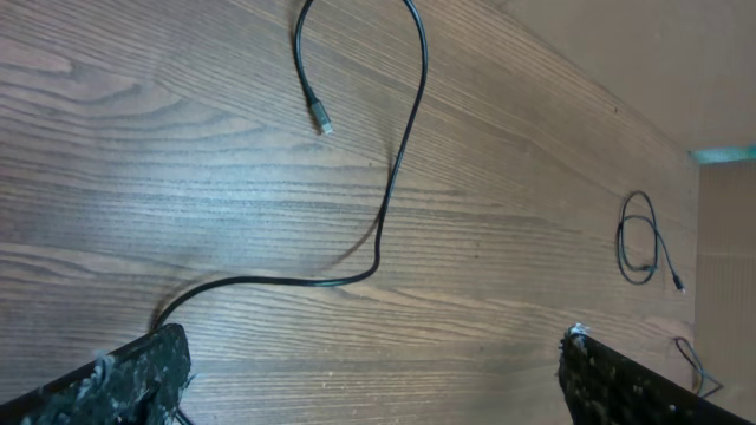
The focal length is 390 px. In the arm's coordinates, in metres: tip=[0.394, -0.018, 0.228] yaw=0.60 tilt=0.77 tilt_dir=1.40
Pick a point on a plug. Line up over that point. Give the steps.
Plug: at (315, 108)
Where the gripper would land: (202, 272)
Gap right in the picture: about 0.086 m
Gap up in the picture: about 0.143 m
Picture right, in the arm's axes = (cos(yaw), sin(yaw)) = (cos(0.60), sin(0.60)) = (0.825, 0.565)
Picture up, in the arm's axes = (-sin(yaw), cos(yaw)) = (-0.565, 0.825)
Move = gap right * picture right + gap up * picture up = 0.086 * (0.825, 0.565) + 0.143 * (-0.565, 0.825) = (-0.010, 0.167) m
New position = tip + move = (0.394, -0.018) + (-0.010, 0.167) = (0.384, 0.149) m
Distance to move = sqrt((-0.010)^2 + 0.167^2) = 0.167 m
Lined up already (within 0.02 m)? 0.167 >= 0.02, so no
